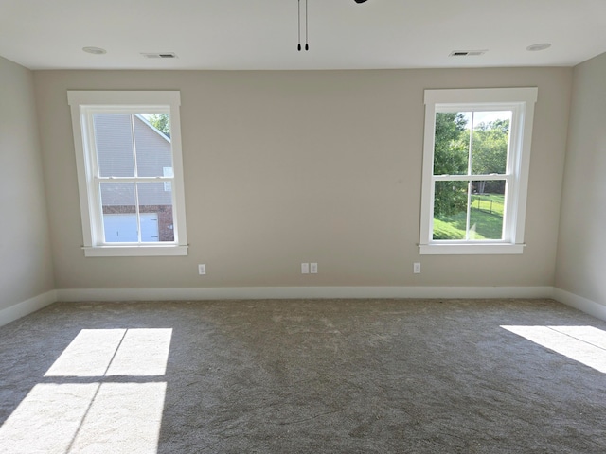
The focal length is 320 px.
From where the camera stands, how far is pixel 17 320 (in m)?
3.18

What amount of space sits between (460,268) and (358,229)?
4.24 ft

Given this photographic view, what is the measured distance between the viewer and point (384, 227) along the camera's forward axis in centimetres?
366

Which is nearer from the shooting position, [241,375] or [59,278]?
[241,375]

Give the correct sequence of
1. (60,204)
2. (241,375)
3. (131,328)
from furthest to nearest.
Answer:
1. (60,204)
2. (131,328)
3. (241,375)

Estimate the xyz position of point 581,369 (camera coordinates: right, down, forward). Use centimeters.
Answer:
(202, 103, 229)

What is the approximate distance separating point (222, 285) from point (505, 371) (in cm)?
284

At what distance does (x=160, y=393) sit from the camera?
6.72ft

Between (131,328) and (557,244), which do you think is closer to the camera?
(131,328)

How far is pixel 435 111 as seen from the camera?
3.50 meters

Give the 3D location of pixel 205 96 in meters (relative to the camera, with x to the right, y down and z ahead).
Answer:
(-1.07, -1.43, 3.47)

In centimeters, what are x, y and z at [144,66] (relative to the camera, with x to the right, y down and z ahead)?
(-166, -168, 331)

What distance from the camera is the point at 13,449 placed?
162 cm

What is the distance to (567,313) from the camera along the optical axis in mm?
3256

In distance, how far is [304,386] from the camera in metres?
2.11

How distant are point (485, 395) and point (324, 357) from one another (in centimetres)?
109

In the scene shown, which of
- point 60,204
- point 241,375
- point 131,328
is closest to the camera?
point 241,375

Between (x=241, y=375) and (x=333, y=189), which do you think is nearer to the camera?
(x=241, y=375)

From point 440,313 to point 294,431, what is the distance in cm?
216

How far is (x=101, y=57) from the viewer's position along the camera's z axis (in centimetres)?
302

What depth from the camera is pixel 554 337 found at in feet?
9.09

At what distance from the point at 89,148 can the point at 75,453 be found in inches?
122

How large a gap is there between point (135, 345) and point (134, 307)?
931 mm
